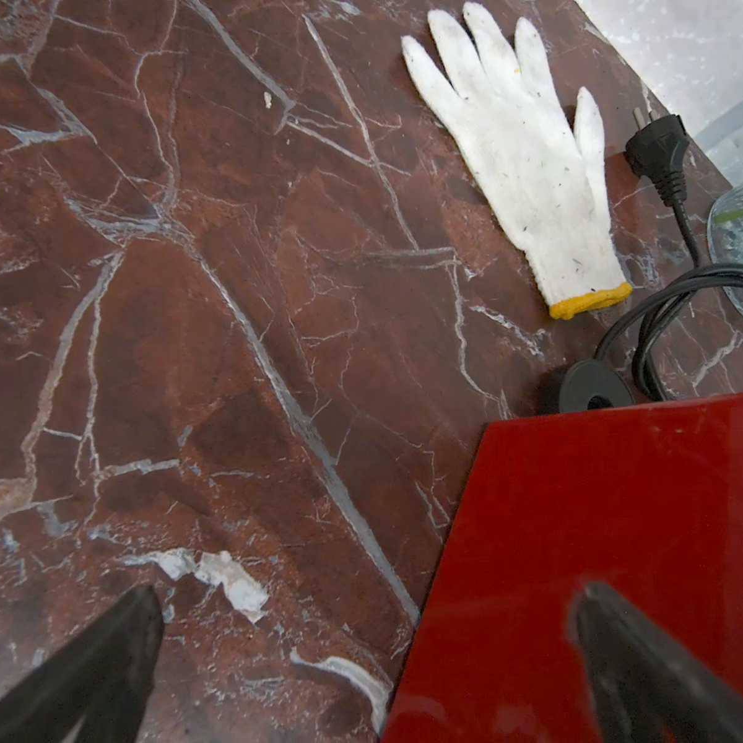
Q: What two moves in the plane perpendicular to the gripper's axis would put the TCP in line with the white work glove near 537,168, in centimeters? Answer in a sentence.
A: Shift 11.0cm to the right and 7.5cm up.
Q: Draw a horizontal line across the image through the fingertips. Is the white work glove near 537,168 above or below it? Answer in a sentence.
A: In the image, the white work glove near 537,168 is above the fingertips.
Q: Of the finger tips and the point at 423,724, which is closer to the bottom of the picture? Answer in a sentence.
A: The point at 423,724 is nearer the bottom of the picture than the finger tips.
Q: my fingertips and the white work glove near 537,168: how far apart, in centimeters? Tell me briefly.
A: About 26.7cm.
